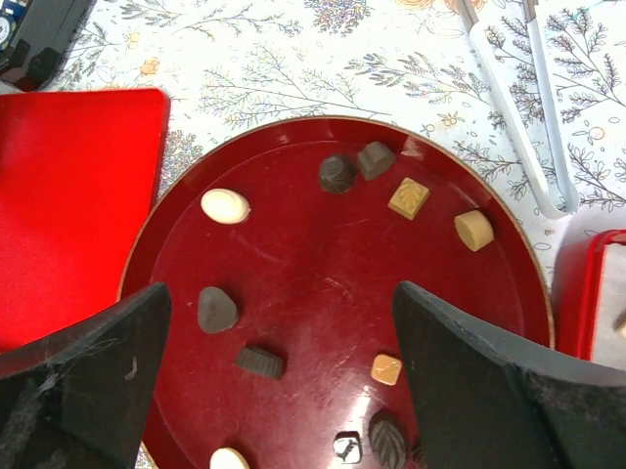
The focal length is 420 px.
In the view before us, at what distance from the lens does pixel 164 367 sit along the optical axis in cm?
32.6

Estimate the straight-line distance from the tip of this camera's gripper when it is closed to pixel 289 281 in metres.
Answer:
0.172

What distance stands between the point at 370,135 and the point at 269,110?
0.093 m

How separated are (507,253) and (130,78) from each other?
0.351 meters

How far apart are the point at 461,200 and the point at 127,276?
0.255 metres

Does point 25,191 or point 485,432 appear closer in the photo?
point 485,432

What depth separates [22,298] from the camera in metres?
0.367

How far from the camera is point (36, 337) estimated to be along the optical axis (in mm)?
357

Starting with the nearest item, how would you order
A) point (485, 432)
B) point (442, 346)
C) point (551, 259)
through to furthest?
point (485, 432), point (442, 346), point (551, 259)

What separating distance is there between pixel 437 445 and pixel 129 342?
0.274 feet

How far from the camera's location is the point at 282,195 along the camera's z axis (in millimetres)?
332

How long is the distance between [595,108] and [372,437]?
10.64 inches

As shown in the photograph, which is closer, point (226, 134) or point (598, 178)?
point (598, 178)

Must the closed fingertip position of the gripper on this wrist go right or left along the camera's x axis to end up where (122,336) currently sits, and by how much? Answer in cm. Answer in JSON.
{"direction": "left", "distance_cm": 3.6}

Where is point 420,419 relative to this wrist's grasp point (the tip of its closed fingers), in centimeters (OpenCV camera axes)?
(4.2, 3.3, -2.6)

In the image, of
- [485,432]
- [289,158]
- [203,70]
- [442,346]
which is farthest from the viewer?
[203,70]

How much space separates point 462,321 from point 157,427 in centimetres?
28.7

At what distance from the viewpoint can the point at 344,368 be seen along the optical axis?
30.1cm

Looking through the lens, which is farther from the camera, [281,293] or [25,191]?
[25,191]

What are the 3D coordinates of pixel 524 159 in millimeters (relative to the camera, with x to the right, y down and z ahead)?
(139, -49, 288)

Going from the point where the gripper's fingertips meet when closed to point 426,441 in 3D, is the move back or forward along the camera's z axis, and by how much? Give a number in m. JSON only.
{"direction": "back", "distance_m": 0.032}

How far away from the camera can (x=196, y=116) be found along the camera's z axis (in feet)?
1.194

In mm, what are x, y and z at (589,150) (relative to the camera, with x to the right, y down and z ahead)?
(187, -57, 300)

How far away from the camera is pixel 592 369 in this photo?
76 mm

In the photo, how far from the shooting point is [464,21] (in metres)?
0.328

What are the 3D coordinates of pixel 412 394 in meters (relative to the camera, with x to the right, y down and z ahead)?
(0.030, 0.048, 0.129)

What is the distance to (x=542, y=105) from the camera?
0.310m
